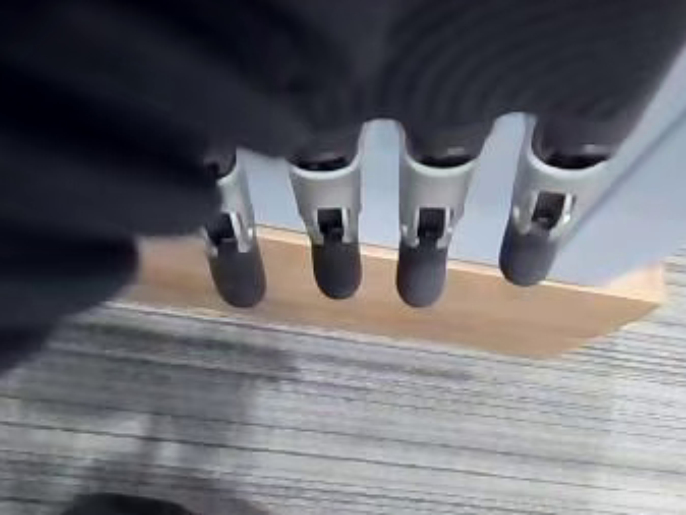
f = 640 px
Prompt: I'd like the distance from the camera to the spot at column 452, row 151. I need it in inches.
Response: 3.9 inches from the camera.

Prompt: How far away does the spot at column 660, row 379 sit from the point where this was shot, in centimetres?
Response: Estimated at 65.4 centimetres.

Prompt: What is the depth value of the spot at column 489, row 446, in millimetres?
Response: Close to 594 millimetres.

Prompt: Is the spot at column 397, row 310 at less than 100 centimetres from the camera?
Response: Yes

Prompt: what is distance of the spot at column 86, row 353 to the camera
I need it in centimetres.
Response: Around 55.6 centimetres.

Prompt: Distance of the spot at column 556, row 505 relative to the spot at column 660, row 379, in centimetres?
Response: Roughly 17.7 centimetres in a straight line.

